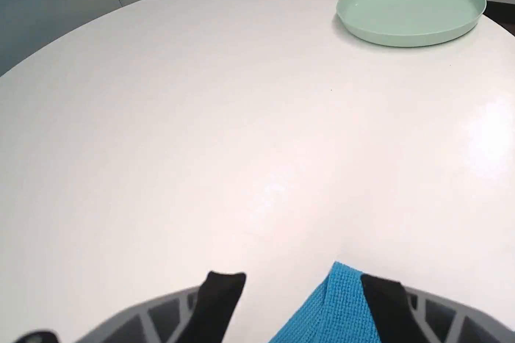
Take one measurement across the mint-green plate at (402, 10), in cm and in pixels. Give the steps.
Physical size ≈ 18.3 cm
Opposite edges: (337, 14), (485, 5)
Size in the image = √((485 − 337)² + (14 − 5)²) = 148 px
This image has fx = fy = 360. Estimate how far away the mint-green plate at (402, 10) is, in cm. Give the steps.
Depth = focal length × physical size ÷ size in the image = 360 × 18.3 ÷ 148 = 44.5 cm
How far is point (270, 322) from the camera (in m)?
0.22
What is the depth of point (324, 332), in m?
0.20
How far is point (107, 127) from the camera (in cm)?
39.4
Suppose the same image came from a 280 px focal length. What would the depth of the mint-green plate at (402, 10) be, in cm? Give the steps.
Depth = focal length × physical size ÷ size in the image = 280 × 18.3 ÷ 148 = 34.6 cm
